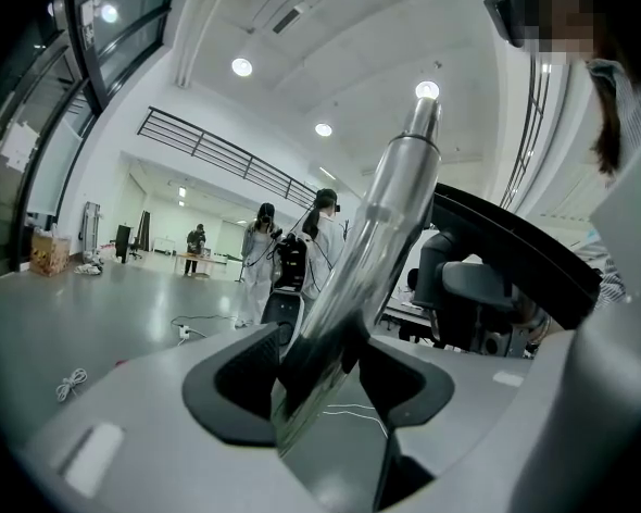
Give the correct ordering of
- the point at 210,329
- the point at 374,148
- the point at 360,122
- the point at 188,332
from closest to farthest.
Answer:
the point at 188,332 → the point at 210,329 → the point at 360,122 → the point at 374,148

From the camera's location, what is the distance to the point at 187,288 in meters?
2.68

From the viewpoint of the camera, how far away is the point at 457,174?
510.4 cm

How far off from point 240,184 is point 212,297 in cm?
311.2

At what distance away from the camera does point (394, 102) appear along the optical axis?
10.877 ft

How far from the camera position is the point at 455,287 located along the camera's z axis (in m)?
0.11

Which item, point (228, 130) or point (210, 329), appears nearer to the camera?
point (210, 329)

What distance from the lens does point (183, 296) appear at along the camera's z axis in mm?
2243

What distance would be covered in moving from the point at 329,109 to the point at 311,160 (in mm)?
2256

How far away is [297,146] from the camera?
5410 mm

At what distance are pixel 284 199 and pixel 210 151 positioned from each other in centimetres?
264.0

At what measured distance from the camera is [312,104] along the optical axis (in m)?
3.96

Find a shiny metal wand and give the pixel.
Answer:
[392,202]

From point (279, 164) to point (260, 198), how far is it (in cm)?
150.7

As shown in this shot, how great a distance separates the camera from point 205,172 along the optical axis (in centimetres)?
333.8

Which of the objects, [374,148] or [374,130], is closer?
[374,130]

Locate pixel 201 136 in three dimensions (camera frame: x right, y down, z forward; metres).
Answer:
(-3.089, -3.062, 3.046)

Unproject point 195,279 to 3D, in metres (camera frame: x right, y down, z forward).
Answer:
(-3.108, 0.612, 3.484)
